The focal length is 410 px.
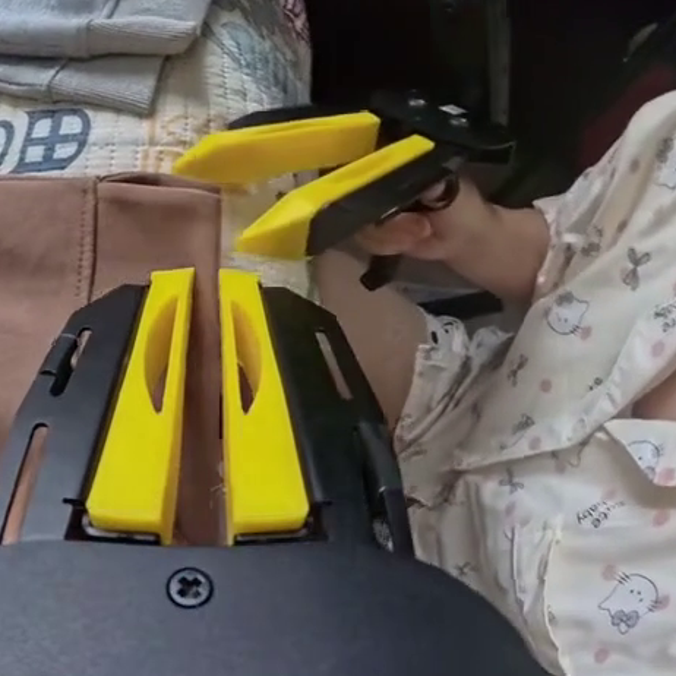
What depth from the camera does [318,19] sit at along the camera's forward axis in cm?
58.2

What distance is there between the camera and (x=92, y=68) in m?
0.231

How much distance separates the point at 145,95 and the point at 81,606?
1.036 feet

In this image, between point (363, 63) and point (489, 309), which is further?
point (489, 309)

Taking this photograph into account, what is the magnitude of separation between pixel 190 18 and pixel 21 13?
0.150 meters

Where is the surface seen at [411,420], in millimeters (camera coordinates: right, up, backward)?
(116, -126, -640)

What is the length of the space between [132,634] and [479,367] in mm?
688

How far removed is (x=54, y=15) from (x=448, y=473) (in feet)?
2.398

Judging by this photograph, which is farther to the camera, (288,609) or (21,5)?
(21,5)

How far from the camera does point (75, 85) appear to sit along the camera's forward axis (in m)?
0.225

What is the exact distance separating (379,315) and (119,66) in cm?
44.7

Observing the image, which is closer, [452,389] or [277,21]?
[277,21]

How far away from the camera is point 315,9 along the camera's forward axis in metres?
0.570

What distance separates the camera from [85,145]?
23.2 cm

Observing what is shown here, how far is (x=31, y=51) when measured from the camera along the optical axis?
0.205m

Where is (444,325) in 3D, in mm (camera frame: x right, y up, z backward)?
(173, 17, -677)

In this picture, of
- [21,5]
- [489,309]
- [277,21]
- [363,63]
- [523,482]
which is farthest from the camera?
[489,309]

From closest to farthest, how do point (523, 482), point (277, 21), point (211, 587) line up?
point (211, 587), point (277, 21), point (523, 482)

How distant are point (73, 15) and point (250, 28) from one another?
6.72 inches

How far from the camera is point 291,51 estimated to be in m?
0.378

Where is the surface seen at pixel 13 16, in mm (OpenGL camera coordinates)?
(-244, 259, -188)

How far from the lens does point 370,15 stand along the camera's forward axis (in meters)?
0.548

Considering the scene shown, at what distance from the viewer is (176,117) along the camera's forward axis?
0.858 feet
